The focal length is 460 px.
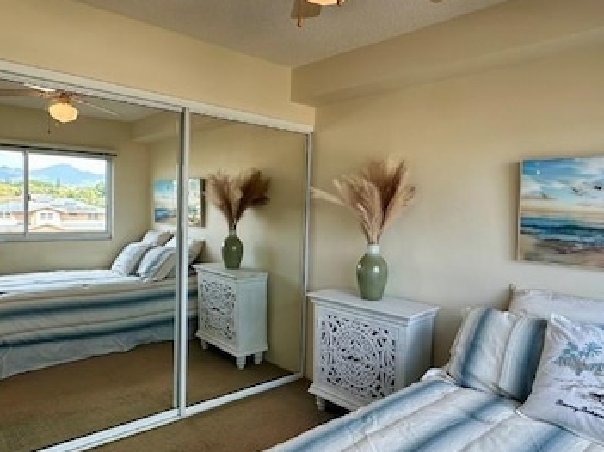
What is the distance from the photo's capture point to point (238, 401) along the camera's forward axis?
3323mm

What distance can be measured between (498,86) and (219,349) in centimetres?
267

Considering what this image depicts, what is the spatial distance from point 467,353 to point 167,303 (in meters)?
1.96

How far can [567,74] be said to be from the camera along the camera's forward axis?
7.81ft

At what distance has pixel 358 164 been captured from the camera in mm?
3409

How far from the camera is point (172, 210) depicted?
308 centimetres

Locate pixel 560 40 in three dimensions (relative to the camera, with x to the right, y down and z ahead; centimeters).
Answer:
(124, -88, 218)

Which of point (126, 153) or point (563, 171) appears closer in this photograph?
point (563, 171)

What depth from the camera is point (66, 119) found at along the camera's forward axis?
106 inches

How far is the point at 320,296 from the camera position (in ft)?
10.3

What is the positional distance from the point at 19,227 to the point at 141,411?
4.53 ft

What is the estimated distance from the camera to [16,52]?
2.31 meters

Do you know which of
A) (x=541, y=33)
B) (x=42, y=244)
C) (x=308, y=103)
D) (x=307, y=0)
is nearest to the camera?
(x=307, y=0)

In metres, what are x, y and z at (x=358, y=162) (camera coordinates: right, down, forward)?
(0.43, -0.47, 3.41)

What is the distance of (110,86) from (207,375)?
2.08 meters

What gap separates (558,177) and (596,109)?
1.23ft

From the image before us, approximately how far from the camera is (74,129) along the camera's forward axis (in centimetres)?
276

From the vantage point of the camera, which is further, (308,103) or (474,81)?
(308,103)

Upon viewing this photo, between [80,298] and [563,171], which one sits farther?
[80,298]

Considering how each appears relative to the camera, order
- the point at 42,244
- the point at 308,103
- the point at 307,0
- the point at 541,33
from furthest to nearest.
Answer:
the point at 308,103 > the point at 42,244 > the point at 541,33 > the point at 307,0

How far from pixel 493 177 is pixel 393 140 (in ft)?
2.51

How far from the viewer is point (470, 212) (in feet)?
9.09

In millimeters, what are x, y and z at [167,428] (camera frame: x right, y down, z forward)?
(-850, 1295, 2907)
